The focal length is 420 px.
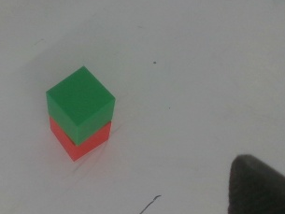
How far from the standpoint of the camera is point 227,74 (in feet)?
1.888

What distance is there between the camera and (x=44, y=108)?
0.529 meters

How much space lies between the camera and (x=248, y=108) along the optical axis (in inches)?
21.73

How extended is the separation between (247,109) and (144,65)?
14.2 cm

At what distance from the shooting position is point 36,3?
62.1 centimetres

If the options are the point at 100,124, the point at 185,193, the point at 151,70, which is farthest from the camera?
the point at 151,70

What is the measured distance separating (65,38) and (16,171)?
0.209 metres

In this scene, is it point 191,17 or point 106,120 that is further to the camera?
point 191,17

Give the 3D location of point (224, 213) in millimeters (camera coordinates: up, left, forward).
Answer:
(-116, -88, 486)

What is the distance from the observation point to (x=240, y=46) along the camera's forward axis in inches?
23.55

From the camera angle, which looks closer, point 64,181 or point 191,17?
point 64,181

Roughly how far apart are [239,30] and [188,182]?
0.240m

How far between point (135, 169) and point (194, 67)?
0.546 feet

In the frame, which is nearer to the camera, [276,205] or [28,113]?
[276,205]

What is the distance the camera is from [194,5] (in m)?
0.633

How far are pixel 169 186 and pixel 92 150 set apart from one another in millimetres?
98

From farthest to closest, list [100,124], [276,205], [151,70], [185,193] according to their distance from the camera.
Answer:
[151,70] > [185,193] > [100,124] > [276,205]

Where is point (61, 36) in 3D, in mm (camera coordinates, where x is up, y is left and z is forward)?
(100, 116, 594)

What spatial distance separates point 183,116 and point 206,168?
7.1cm

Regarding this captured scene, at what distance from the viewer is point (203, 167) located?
51.0cm

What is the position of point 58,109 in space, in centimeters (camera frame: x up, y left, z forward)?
(-0.3, 8.4, 41.7)

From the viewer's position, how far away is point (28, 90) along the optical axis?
541 mm

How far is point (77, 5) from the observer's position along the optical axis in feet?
2.052
